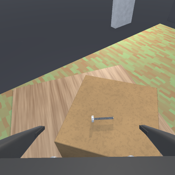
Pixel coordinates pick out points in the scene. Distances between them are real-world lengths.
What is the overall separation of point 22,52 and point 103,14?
1508 mm

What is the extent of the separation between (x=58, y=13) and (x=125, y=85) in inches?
100.59

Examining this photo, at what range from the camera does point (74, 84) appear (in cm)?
36.4

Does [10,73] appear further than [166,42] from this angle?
Yes

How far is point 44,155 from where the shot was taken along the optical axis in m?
0.25

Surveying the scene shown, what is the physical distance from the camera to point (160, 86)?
350mm

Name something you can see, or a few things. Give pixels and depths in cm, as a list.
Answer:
- box (111,132): 20.0 cm
- bolt (101,118): 21.0 cm

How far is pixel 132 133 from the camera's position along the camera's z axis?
19.7 cm

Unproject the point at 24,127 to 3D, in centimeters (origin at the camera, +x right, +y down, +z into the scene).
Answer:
(-12.4, 7.8, 28.7)

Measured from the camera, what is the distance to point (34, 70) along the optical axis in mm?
1388

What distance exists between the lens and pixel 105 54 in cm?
45.9

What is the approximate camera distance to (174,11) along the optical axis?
6.519 ft

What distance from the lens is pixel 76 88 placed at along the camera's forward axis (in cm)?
35.5

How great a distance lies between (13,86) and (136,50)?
1130 millimetres

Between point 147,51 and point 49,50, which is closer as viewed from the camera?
point 147,51

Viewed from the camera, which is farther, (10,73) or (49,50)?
(49,50)

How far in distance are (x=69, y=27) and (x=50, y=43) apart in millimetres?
464

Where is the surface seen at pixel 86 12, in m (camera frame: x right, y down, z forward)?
(-0.014, -1.289, 2.432)
